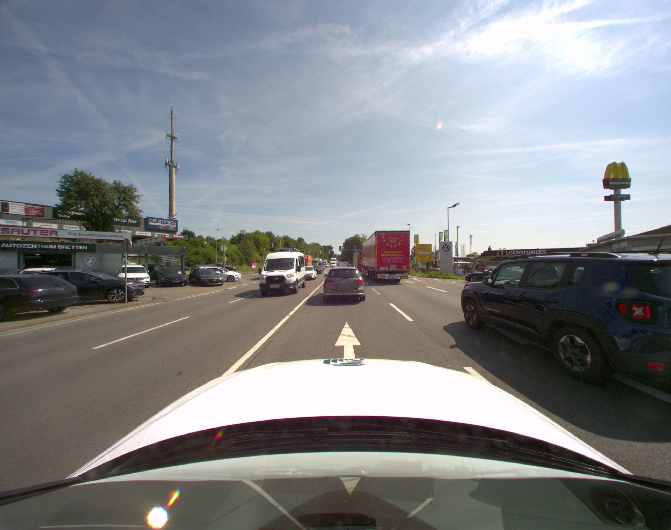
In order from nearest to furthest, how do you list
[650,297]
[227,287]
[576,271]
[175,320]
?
[650,297], [576,271], [175,320], [227,287]

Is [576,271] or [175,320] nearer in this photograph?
[576,271]

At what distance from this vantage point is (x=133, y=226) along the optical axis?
60154 mm

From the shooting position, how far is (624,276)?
9.17ft

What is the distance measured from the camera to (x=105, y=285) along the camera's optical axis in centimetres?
1149

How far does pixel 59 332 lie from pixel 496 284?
1053 cm

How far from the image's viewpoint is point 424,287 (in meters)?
15.9

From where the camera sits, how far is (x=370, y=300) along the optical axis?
34.7ft

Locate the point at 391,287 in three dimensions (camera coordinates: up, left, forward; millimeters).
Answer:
(-1512, -3199, 15794)

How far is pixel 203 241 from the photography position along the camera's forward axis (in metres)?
57.4

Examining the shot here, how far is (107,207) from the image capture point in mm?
45176

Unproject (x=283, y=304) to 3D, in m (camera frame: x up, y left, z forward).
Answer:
(-1.60, 2.24, 9.89)

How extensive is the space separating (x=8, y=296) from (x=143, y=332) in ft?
19.1

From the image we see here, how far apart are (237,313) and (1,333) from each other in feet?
18.9

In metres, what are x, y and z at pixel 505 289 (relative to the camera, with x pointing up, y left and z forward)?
(-0.46, -3.04, 4.62)

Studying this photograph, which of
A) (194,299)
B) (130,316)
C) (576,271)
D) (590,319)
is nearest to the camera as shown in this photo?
(590,319)

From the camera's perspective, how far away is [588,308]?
3.07 metres

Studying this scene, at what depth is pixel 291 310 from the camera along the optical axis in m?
8.35

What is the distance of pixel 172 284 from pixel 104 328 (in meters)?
14.3

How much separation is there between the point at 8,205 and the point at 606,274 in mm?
76701

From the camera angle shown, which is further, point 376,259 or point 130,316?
point 376,259

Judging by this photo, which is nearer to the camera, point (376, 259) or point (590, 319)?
point (590, 319)

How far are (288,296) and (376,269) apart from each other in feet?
25.2
